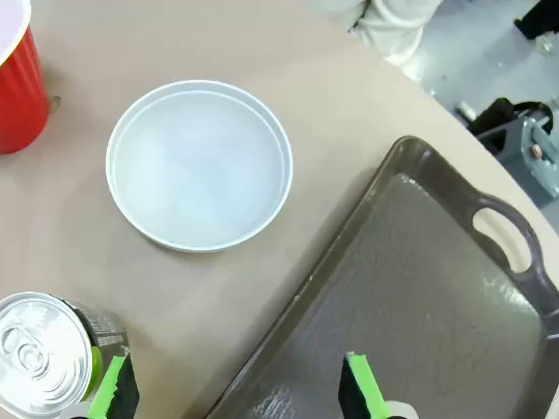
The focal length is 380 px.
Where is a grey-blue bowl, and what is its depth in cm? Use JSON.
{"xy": [199, 167], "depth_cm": 26.6}
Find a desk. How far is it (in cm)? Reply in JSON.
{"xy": [33, 233], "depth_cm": 24.5}
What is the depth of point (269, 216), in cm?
21.8
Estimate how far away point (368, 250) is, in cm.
27.2
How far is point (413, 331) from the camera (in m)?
0.27
